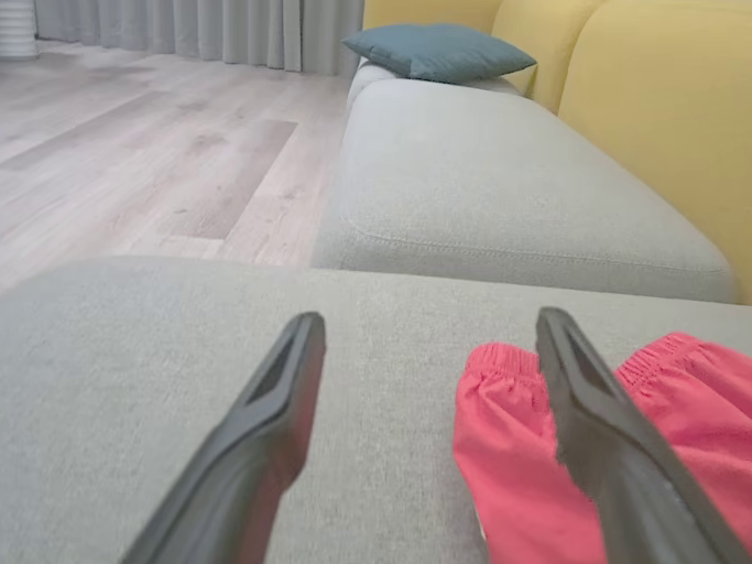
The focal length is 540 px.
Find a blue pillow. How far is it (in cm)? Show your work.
Pixel: (449, 54)
Endpoints: (356, 53), (525, 53)
Size in the image = 525 - 356 = 169 px
True size ~ 56.0 cm
Depth = focal length * true size / size in the image = 540 * 56.0 / 169 = 178.9 cm
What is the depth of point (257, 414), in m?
0.08
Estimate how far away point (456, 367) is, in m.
0.35
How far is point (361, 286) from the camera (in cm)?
45.8
